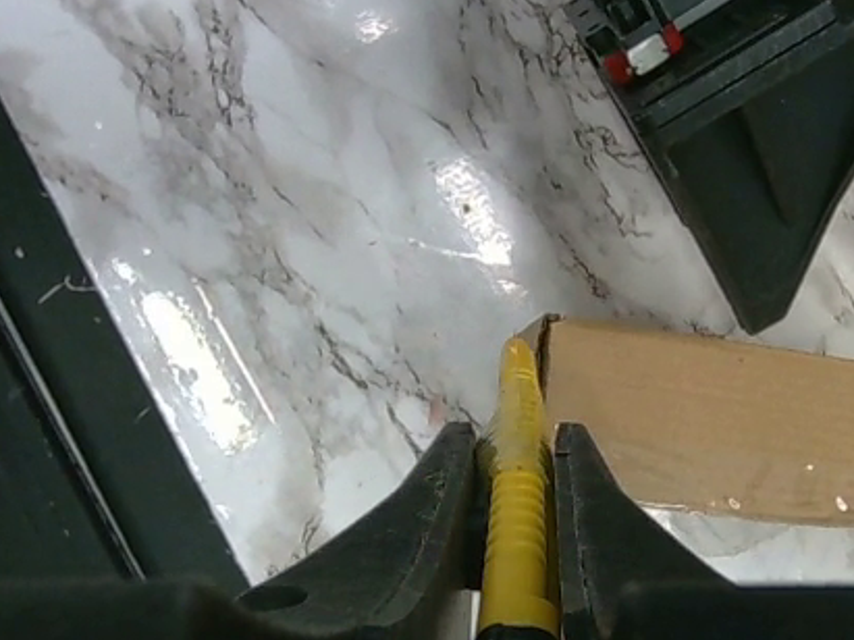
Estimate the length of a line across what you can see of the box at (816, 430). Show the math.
Real size ≈ 4.9 cm
Endpoints: (803, 522), (828, 358)
Size in the image = sqrt((828 - 803)^2 + (522 - 358)^2) = 166 px
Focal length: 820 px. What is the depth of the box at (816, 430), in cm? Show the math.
Distance = focal length * real size / size in the image = 820 * 4.9 / 166 = 24.2 cm
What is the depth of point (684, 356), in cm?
23.2
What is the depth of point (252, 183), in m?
0.313
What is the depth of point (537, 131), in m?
0.329
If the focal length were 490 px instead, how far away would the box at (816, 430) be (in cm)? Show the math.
Distance = focal length * real size / size in the image = 490 * 4.9 / 166 = 14.5 cm
